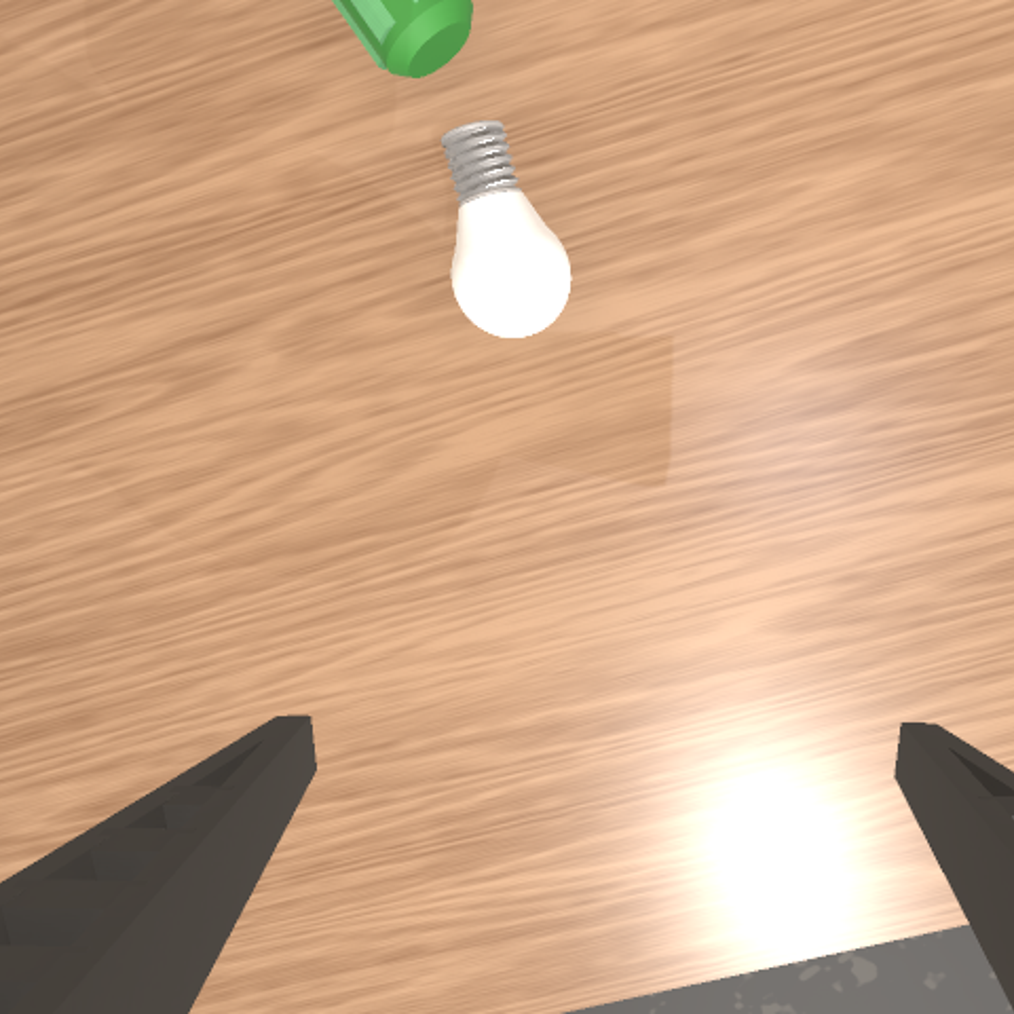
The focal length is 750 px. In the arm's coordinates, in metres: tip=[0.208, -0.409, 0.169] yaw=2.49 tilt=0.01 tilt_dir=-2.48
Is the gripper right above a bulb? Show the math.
Bulb: pixel (501, 239)
Going straight down, the gripper lands at: (604, 534)
Gap right in the image ≈ -0.021 m
Gap up in the image ≈ 0.069 m
Image right, in the arm's axes = (cos(yaw), sin(yaw)) = (cos(2.49), sin(2.49)) = (-0.795, 0.606)
Image up, in the arm's axes = (-sin(yaw), cos(yaw)) = (-0.606, -0.795)
Move = gap right × image right + gap up × image up = -0.021 × (-0.795, 0.606) + 0.069 × (-0.606, -0.795) = (-0.025, -0.068) m
Goal = tip + move = (0.208, -0.409) + (-0.025, -0.068) = (0.183, -0.477) m
Distance to move = √((-0.025)² + (-0.068)²) = 0.072 m
Lined up (within 0.02 m)? 0.072 ≥ 0.02, so no
